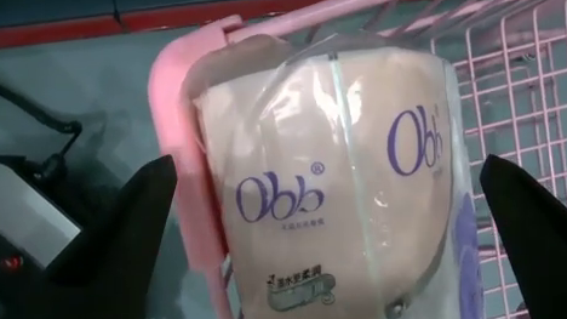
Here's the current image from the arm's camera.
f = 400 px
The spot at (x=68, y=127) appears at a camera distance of 71.5 cm.
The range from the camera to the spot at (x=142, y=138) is 84.2 cm.
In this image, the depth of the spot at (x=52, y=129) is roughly 82.8 cm.
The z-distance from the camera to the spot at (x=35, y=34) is 79.1 cm.
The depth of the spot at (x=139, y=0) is 74.9 cm.
